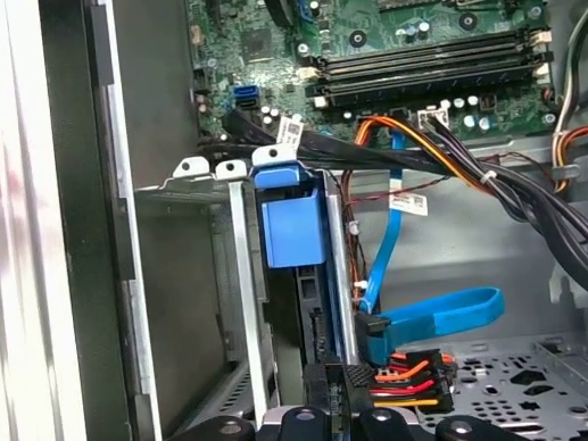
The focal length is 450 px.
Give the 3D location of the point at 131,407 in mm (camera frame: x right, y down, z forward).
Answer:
(-62, 71, 173)

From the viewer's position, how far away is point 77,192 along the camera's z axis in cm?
17.3

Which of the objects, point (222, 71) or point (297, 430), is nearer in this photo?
point (297, 430)

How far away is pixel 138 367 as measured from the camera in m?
0.177

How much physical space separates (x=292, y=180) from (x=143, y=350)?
3.46 inches

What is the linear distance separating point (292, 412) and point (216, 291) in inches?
9.05

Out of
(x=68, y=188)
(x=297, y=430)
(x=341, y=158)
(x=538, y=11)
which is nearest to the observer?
(x=297, y=430)

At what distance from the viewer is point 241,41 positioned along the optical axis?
32.4 cm

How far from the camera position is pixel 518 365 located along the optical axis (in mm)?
289

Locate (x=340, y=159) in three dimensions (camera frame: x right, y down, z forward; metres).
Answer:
(0.027, -0.035, 0.255)

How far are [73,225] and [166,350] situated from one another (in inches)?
3.51

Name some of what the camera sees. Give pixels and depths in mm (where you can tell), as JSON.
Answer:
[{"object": "wires", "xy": [406, 374]}, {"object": "motherboard", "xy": [400, 2], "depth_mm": 305}]

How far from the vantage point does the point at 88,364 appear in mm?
173

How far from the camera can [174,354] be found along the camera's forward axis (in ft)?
0.795

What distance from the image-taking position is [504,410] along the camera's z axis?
0.230 m

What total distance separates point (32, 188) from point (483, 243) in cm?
35.6

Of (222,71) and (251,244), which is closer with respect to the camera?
(251,244)

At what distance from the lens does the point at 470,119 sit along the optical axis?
0.964 ft
